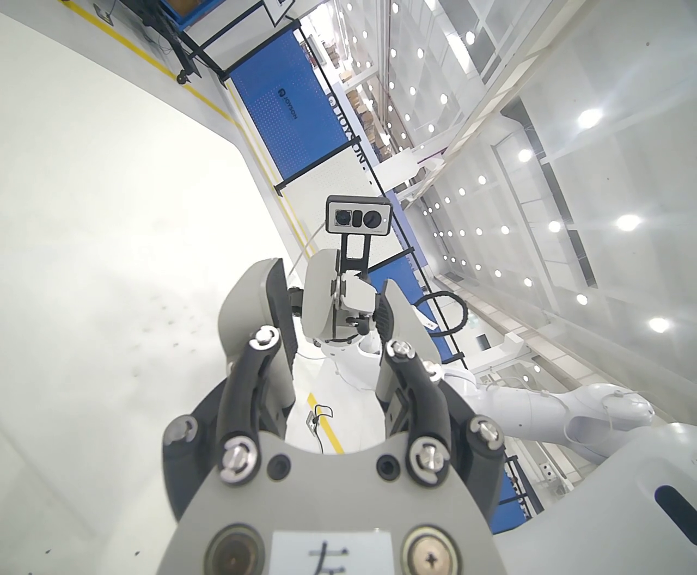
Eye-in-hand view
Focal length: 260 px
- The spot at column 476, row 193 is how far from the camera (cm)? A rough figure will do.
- 555 cm
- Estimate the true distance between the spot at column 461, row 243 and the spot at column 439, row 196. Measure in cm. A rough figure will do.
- 139 cm
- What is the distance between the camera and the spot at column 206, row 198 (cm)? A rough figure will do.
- 43 cm
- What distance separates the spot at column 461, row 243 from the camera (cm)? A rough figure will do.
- 692 cm
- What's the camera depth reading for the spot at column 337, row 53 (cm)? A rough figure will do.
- 611 cm
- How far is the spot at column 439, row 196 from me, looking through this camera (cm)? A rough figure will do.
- 672 cm
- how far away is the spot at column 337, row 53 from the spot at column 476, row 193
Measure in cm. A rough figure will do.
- 481 cm
